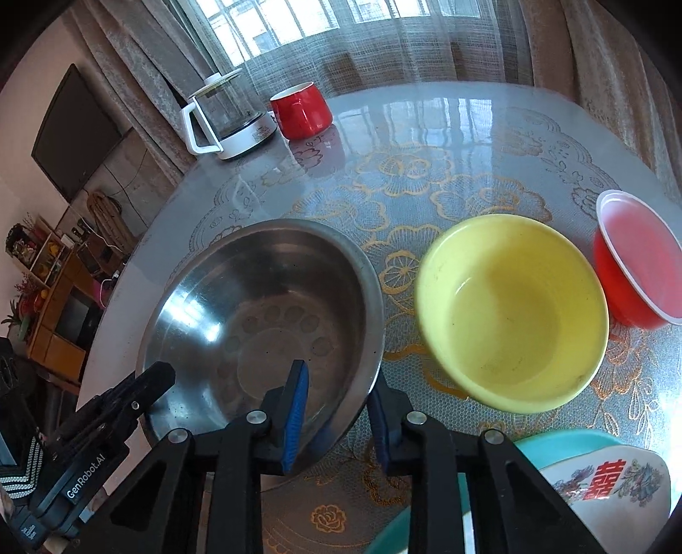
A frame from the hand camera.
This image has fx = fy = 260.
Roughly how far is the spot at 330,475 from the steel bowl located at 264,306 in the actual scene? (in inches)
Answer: 5.1in
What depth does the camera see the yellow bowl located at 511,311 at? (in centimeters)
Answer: 14.4cm
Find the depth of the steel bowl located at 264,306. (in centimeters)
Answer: 19.5cm
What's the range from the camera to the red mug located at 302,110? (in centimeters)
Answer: 32.9cm
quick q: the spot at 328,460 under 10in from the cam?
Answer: Yes
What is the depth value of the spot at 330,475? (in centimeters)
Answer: 12.9cm
